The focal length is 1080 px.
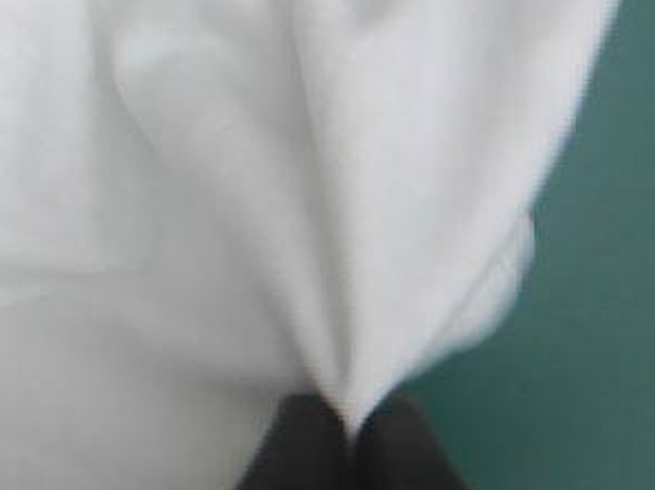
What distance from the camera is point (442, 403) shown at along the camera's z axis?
9.80 inches

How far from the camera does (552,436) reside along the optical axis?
24.9cm

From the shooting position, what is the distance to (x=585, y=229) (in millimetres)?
248

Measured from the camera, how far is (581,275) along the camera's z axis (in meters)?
0.248

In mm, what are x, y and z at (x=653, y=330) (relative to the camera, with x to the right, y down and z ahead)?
(74, 19, 248)

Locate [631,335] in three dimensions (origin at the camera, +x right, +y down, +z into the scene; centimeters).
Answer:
(6.9, 2.0, 24.8)

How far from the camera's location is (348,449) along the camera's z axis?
0.348ft

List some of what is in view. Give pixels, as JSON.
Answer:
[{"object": "T-shirt", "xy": [143, 152]}]

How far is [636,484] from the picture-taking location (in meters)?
0.249

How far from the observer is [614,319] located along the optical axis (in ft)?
0.815

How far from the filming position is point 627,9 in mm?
247
